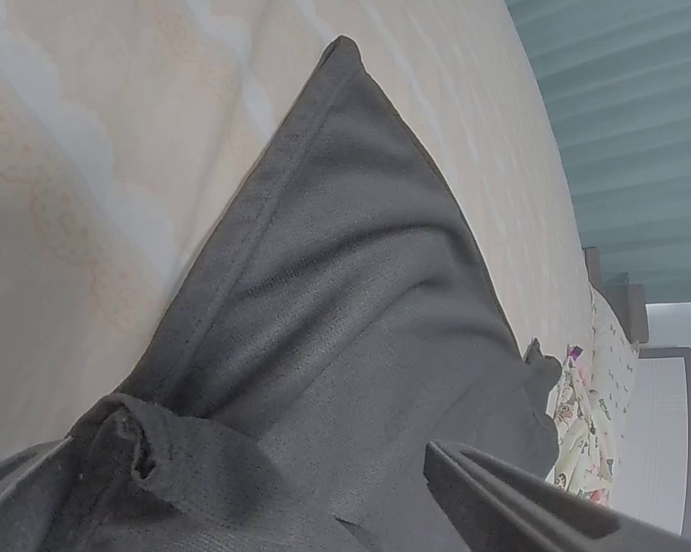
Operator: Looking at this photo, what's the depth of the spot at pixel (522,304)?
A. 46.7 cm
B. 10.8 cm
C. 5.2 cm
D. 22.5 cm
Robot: A
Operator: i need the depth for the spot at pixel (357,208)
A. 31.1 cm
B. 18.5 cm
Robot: B
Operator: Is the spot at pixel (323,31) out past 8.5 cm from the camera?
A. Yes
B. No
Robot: A
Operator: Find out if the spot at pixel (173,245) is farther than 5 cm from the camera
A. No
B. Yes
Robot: B
